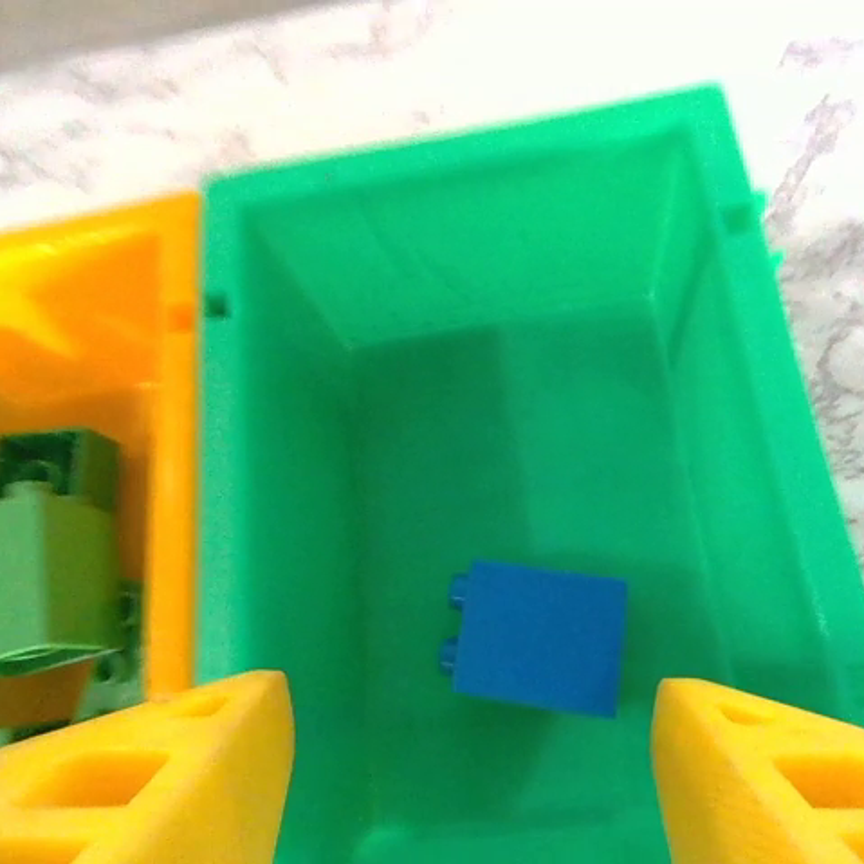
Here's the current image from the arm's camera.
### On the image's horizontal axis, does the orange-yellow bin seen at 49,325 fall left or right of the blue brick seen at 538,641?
left

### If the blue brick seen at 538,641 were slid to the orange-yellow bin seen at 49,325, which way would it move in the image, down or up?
up

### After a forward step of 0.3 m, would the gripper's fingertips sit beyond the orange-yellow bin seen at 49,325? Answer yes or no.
yes

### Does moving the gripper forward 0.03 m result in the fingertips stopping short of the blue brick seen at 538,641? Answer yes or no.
yes

